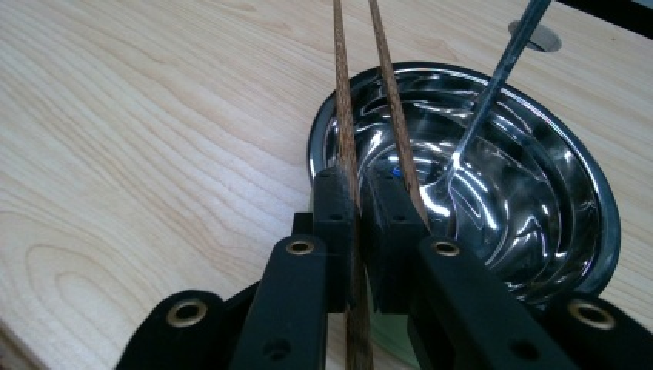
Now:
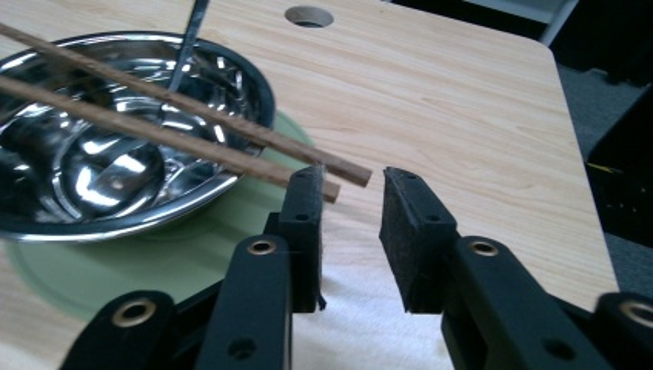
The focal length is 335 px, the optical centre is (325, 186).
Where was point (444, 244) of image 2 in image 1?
on the gripper
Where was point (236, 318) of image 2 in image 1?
on the gripper
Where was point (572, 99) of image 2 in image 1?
out of view
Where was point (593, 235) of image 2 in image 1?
out of view
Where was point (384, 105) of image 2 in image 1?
[634, 167]
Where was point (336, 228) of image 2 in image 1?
hidden
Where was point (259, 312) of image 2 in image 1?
on the gripper
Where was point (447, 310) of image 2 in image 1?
on the gripper
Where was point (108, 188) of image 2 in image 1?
hidden
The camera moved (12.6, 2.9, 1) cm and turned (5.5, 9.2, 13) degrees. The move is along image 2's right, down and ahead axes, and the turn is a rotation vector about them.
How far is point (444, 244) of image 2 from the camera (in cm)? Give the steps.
Same point in image 1: it moves with the camera, so can't triangulate
Estimated depth ≈ 7.7 cm
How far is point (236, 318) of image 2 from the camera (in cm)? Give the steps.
Same point in image 1: it moves with the camera, so can't triangulate
Estimated depth ≈ 5.4 cm
